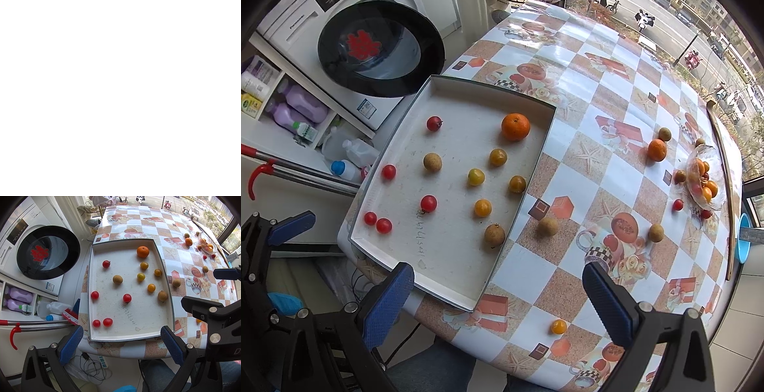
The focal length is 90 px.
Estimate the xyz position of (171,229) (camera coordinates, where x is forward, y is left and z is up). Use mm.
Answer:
(298, -236, 330)

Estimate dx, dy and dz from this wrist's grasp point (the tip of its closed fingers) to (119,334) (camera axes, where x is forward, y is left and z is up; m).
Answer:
(0.099, 0.006, -0.057)

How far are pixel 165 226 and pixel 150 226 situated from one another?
8.0cm

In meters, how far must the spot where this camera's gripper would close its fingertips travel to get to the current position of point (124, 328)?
0.109

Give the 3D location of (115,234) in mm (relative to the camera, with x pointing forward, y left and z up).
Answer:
(305, 25, 257)

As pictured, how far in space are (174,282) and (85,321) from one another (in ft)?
0.924

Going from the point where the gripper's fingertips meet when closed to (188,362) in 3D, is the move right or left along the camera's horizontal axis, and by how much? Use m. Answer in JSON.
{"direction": "right", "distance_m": 0.051}

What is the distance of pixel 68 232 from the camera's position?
35.7 cm

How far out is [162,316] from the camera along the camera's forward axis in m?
0.231

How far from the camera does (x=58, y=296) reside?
0.871 m

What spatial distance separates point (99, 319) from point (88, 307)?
0.153ft

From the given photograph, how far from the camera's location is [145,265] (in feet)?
0.802

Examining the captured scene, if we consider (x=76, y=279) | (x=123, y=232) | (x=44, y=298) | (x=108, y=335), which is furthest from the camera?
(x=76, y=279)

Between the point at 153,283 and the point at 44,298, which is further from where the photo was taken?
the point at 44,298

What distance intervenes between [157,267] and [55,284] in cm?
93.9

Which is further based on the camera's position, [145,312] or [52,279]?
[52,279]

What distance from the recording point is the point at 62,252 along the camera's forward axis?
0.545m

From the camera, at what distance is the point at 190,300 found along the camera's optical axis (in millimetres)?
74

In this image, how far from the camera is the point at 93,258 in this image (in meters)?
0.272

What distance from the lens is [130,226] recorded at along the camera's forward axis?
31.0 centimetres

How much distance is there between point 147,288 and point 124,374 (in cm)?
85.3

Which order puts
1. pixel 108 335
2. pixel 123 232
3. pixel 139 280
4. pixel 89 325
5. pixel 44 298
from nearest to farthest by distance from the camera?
pixel 89 325 < pixel 108 335 < pixel 139 280 < pixel 123 232 < pixel 44 298

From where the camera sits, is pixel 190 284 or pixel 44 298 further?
pixel 44 298

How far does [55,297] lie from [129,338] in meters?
0.984

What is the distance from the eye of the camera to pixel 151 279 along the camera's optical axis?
253 mm

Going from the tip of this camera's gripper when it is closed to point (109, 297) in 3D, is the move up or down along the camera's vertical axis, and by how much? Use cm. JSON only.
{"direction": "up", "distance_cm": 3.9}

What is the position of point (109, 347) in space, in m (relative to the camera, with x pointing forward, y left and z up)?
(0.226, 0.032, -0.129)
